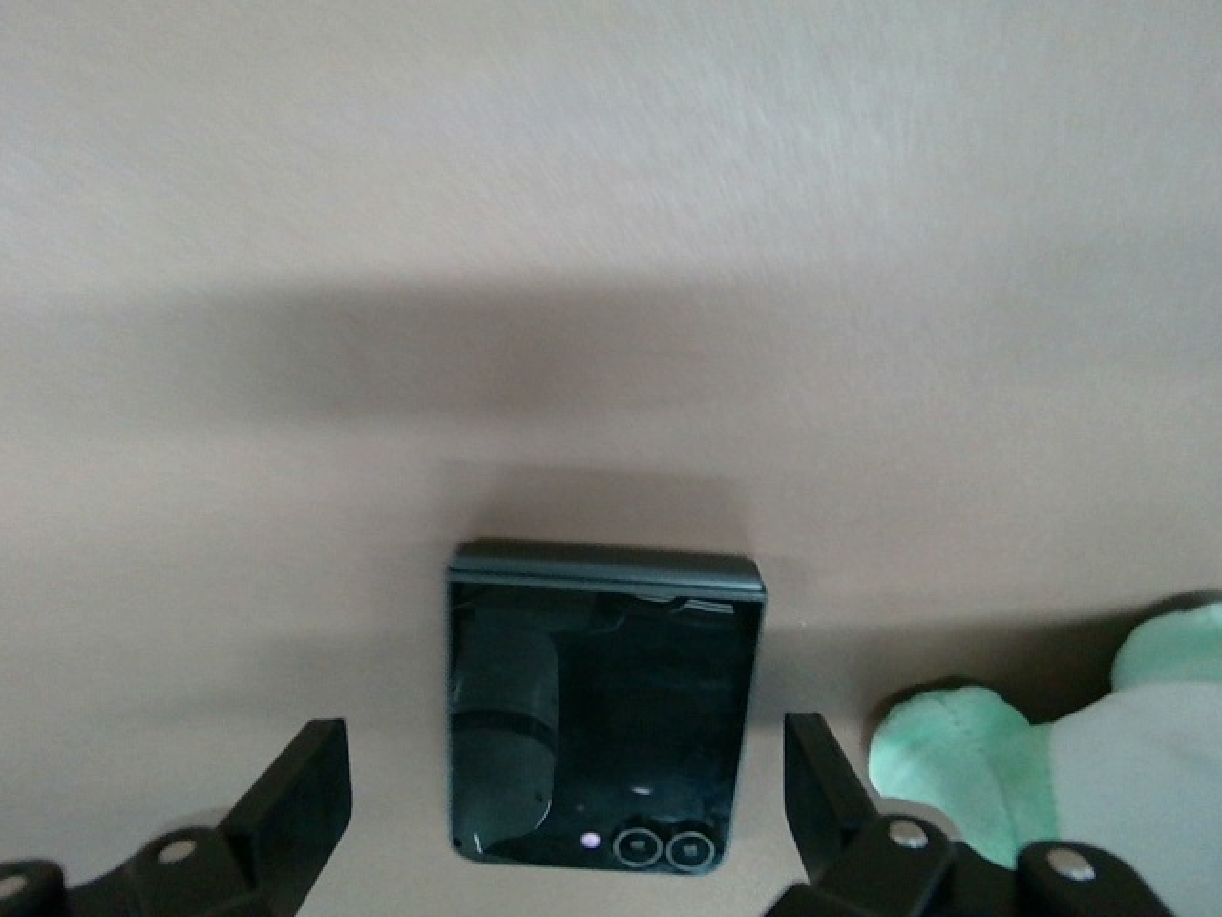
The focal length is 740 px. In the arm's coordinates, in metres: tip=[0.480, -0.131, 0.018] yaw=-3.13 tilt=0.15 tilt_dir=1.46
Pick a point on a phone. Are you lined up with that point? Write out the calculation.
Phone: at (602, 705)
Where the gripper would land: (568, 715)
Offset right in the picture ~ 0.007 m
Offset up in the picture ~ 0.002 m
Picture right, in the arm's axes = (cos(yaw), sin(yaw)) = (cos(-3.13), sin(-3.13)) = (-1.000, -0.012)
Picture up, in the arm's axes = (-sin(yaw), cos(yaw)) = (0.012, -1.000)
Move = offset right * picture right + offset up * picture up = 0.007 * (-1.000, -0.012) + 0.002 * (0.012, -1.000) = (-0.007, -0.002) m
New position = tip + move = (0.480, -0.131) + (-0.007, -0.002) = (0.473, -0.133) m
Length of the move = sqrt((-0.007)**2 + (-0.002)**2) = 0.007 m
Lined up (within 0.02 m)? 0.007 < 0.02, so yes
